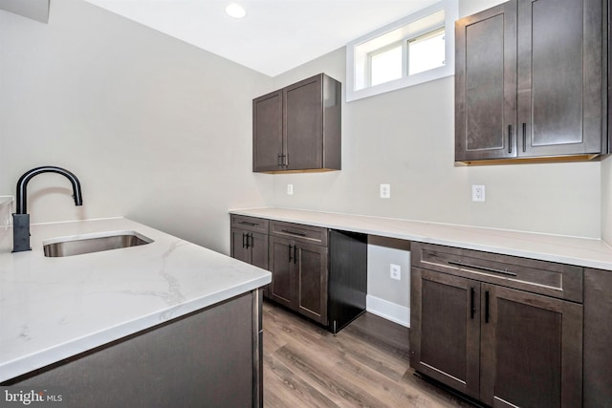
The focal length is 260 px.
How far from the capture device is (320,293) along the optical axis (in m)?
2.11

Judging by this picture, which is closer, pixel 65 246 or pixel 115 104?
pixel 65 246

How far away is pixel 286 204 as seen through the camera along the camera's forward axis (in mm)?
3246

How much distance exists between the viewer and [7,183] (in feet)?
5.62

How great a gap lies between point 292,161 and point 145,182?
1340mm

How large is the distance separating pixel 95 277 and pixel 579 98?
7.00ft

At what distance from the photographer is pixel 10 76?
5.61ft

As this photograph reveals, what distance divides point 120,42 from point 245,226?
1887 millimetres

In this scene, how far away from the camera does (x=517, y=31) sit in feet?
4.68

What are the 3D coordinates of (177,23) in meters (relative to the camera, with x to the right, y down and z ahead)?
(-1.10, -1.55, 2.27)

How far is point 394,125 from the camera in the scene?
7.45 feet

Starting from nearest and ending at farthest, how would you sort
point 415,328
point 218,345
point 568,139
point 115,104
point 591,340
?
point 218,345
point 591,340
point 568,139
point 415,328
point 115,104

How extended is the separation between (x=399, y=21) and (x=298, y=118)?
3.76 feet

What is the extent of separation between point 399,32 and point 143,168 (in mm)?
2494

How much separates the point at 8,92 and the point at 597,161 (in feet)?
11.7

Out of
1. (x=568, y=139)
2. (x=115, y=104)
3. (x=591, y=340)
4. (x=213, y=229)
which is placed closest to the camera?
(x=591, y=340)

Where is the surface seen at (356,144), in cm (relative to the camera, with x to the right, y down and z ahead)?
(48, -57, 253)

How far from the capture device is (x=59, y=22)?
188 cm

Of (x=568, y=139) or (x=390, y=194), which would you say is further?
(x=390, y=194)

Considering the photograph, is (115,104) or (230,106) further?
(230,106)

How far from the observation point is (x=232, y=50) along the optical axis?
2.71 m

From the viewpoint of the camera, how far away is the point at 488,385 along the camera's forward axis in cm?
134

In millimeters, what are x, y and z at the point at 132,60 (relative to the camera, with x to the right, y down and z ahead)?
(-1457, -1204, 2225)
